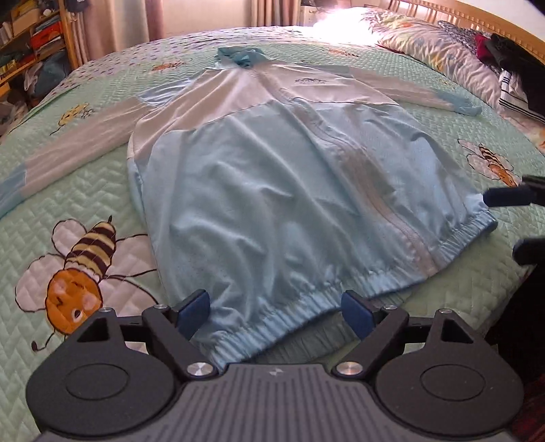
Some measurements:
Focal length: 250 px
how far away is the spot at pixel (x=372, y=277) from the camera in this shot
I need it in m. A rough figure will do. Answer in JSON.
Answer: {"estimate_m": 0.17}
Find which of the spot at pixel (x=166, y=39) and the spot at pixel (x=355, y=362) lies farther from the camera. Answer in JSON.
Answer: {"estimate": "spot at pixel (x=166, y=39)"}
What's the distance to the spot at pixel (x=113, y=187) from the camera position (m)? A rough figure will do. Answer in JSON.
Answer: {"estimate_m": 0.23}
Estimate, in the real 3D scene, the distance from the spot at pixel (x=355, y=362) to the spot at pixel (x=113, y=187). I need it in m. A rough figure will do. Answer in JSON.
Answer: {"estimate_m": 0.27}
